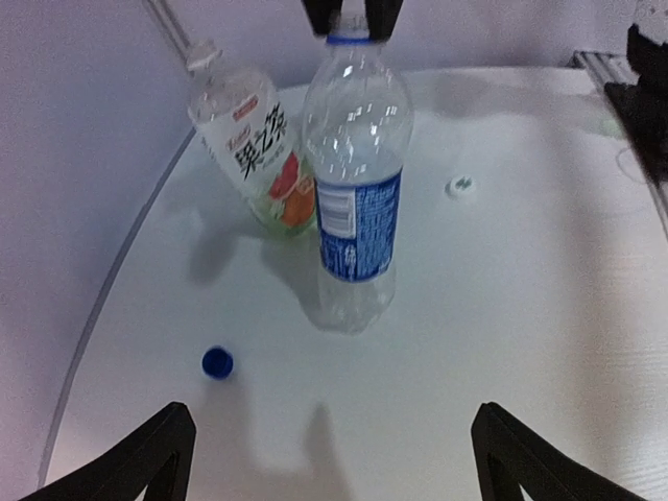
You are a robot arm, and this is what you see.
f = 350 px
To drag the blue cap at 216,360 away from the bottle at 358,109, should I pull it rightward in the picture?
No
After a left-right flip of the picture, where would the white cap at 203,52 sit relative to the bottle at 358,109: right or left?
Right
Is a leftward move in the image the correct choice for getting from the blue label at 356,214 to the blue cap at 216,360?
Yes
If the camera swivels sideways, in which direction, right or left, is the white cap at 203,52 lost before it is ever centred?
Right
